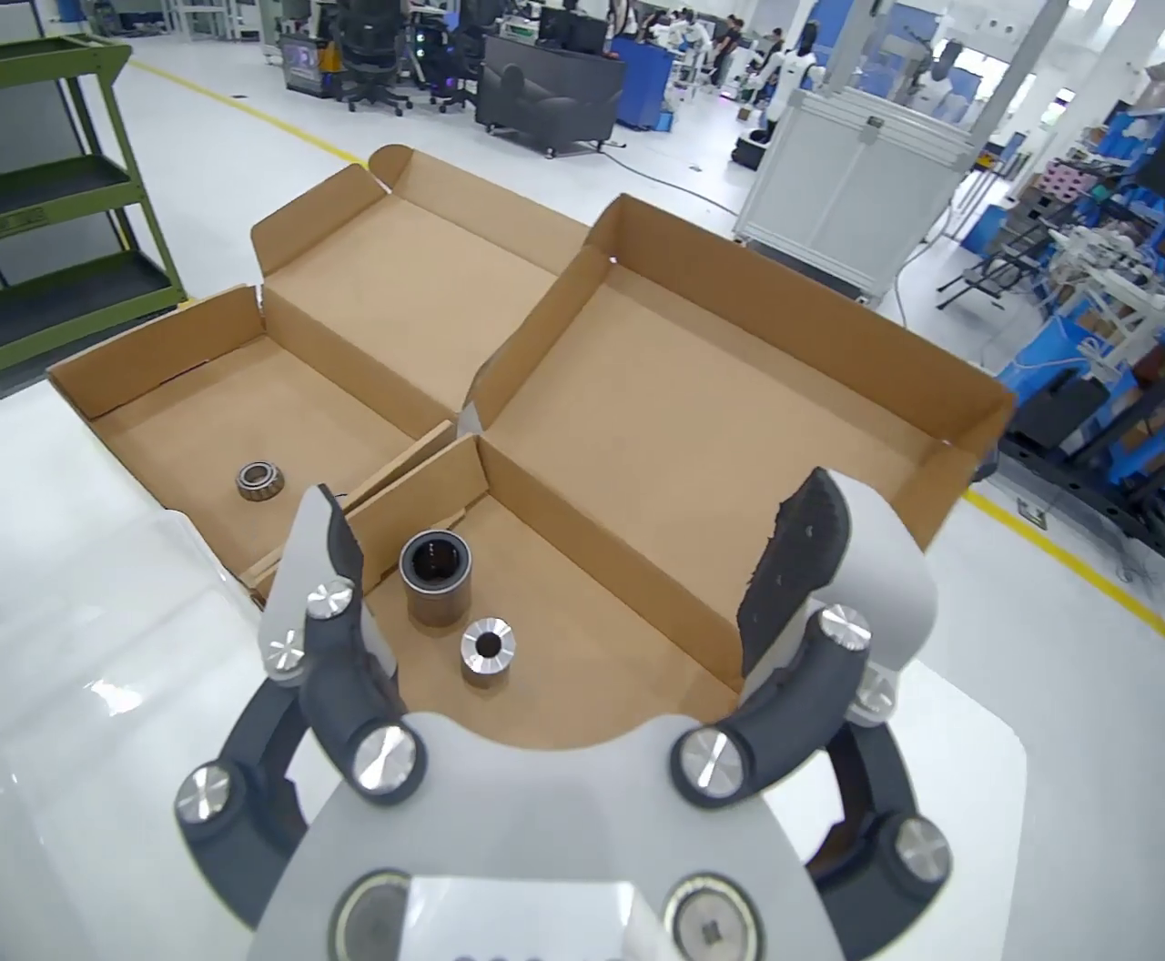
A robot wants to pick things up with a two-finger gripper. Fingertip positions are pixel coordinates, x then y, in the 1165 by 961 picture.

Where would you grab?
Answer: [[449, 659], [527, 653]]

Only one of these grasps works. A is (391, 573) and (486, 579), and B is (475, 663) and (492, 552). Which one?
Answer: A

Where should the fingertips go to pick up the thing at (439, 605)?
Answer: [[390, 592], [485, 565]]

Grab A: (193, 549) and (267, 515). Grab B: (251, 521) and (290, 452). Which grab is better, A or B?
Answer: B

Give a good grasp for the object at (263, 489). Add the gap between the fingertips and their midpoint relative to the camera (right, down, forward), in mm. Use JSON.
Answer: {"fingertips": [[228, 501], [293, 467]], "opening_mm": 59, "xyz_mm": [-285, 21, 391]}

